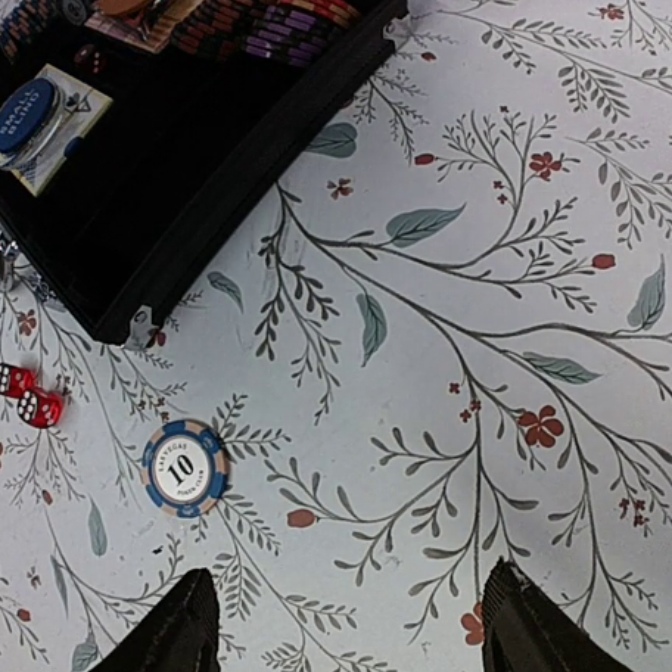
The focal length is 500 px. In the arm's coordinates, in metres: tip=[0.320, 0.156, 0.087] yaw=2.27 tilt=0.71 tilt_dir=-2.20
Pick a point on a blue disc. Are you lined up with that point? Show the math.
Blue disc: at (25, 111)
Going straight down, the gripper lands at: (397, 535)
Error right in the picture ≈ -0.184 m
Error up in the picture ≈ 0.206 m
Picture right, in the arm's axes = (cos(yaw), sin(yaw)) = (cos(2.27), sin(2.27)) = (-0.644, 0.765)
Picture up, in the arm's axes = (-sin(yaw), cos(yaw)) = (-0.765, -0.644)
Move = error right · picture right + error up · picture up = -0.184 · (-0.644, 0.765) + 0.206 · (-0.765, -0.644) = (-0.039, -0.273) m
New position = tip + move = (0.320, 0.156) + (-0.039, -0.273) = (0.281, -0.117) m
Length of the move = √((-0.039)² + (-0.273)²) = 0.276 m
Lined up (within 0.02 m)? 0.276 ≥ 0.02, so no
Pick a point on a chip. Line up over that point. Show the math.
Chip: at (183, 467)
Going straight down, the gripper lands at: (397, 535)
Error right in the picture ≈ -0.085 m
Error up in the picture ≈ 0.025 m
Picture right, in the arm's axes = (cos(yaw), sin(yaw)) = (cos(2.27), sin(2.27)) = (-0.644, 0.765)
Picture up, in the arm's axes = (-sin(yaw), cos(yaw)) = (-0.765, -0.644)
Move = error right · picture right + error up · picture up = -0.085 · (-0.644, 0.765) + 0.025 · (-0.765, -0.644) = (0.036, -0.081) m
New position = tip + move = (0.320, 0.156) + (0.036, -0.081) = (0.356, 0.075) m
Length of the move = √(0.036² + (-0.081)²) = 0.089 m
Already lined up (within 0.02 m)? 0.089 ≥ 0.02, so no
